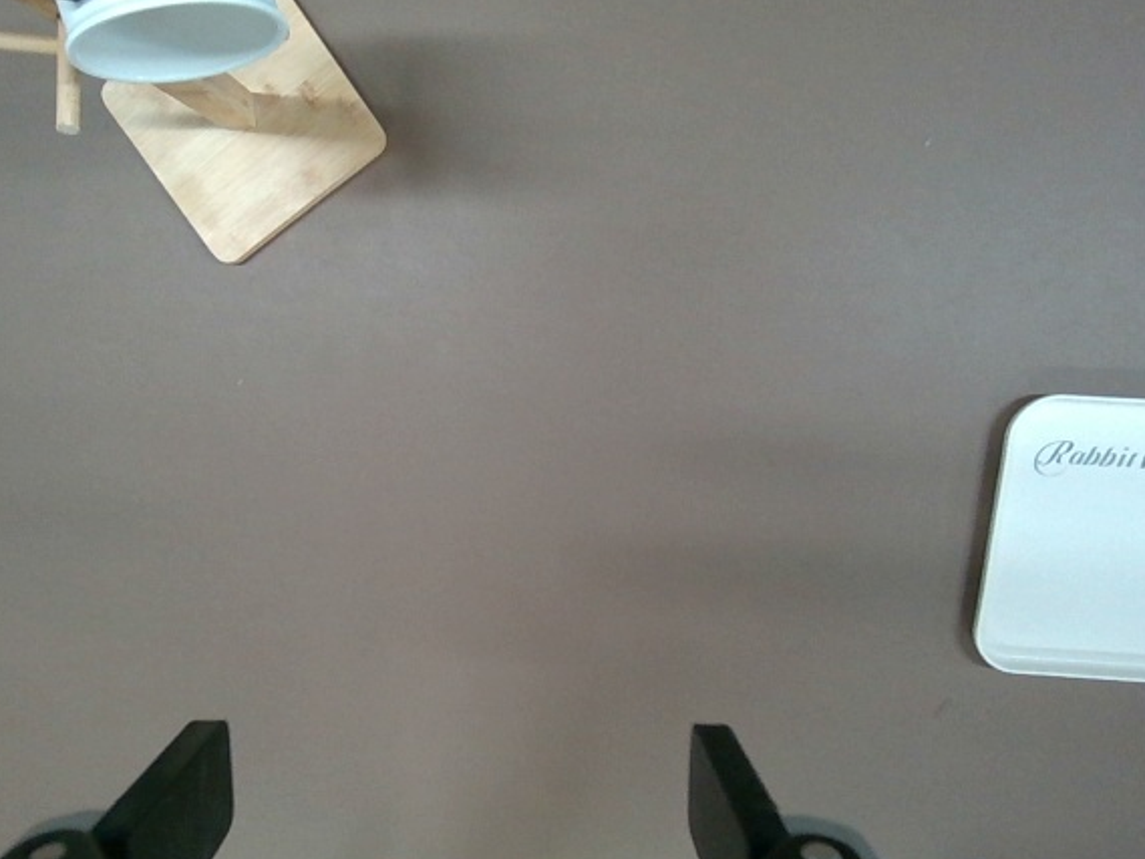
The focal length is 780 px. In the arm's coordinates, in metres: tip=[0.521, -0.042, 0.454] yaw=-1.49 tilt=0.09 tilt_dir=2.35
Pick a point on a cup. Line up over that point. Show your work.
Cup: at (172, 25)
Spot straight below the gripper: (534, 466)
Error right in the image ≈ -0.140 m
Error up in the image ≈ 0.229 m
Image right, in the arm's axes = (cos(yaw), sin(yaw)) = (cos(-1.49), sin(-1.49)) = (0.081, -0.997)
Image up, in the arm's axes = (-sin(yaw), cos(yaw)) = (0.997, 0.081)
Move = error right × image right + error up × image up = -0.140 × (0.081, -0.997) + 0.229 × (0.997, 0.081) = (0.217, 0.158) m
Target = tip + move = (0.521, -0.042) + (0.217, 0.158) = (0.738, 0.116) m
Length of the move = √(0.217² + 0.158²) = 0.268 m
Already lined up (within 0.02 m)? 0.268 ≥ 0.02, so no
